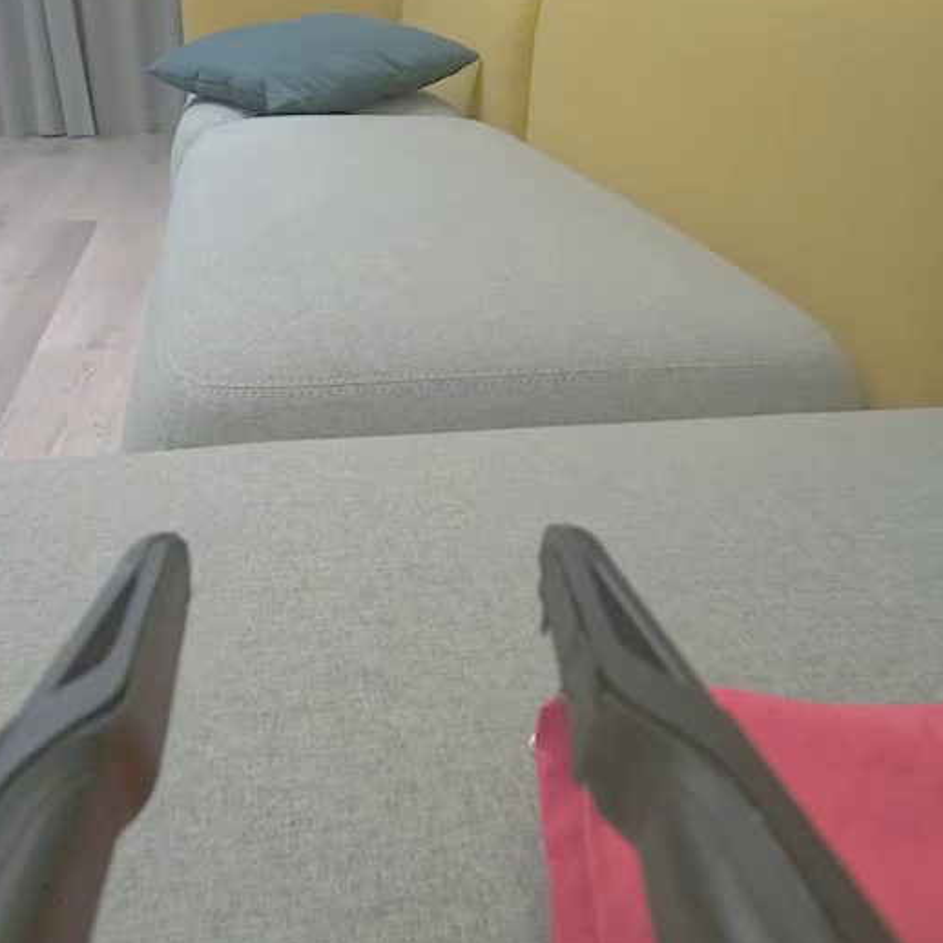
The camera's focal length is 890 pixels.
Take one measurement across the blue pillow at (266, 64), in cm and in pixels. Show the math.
Actual size ~ 65.5 cm
Edges: (150, 68), (476, 58)
Apparent size = sqrt((476 - 150)**2 + (68 - 58)**2) = 326 px
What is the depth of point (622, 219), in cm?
94.2
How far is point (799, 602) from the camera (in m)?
0.32
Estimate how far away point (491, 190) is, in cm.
99.5
